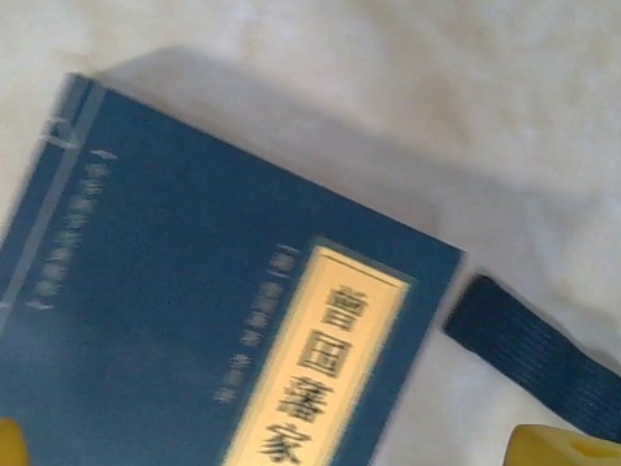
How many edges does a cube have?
A cube has twelve edges.
What's the camera's distance to the blue book at (192, 375) (cm)?
15.0 cm.
what is distance of the spot at (8, 283) to the camera
Measure in cm.
13.7 cm.
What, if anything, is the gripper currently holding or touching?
The gripper does not appear to be holding or touching anything.
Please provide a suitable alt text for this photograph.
A dark blue book with Chinese characters on its cover lies at an angle on a pale surface, beside a dark ribbed strap-like object.
Find the depth of the strap at (556, 369). Measure in cm.
19.5 cm.
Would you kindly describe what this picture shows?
The picture shows a dark blue book with a yellowish label bearing Chinese characters, a dark ribbed strap-like object to its right, a pale mottled surface beneath them, and yellow tips at the two lower corners.
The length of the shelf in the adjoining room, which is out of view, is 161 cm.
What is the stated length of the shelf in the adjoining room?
The shelf in the adjoining room is stated to be 161 cm long.
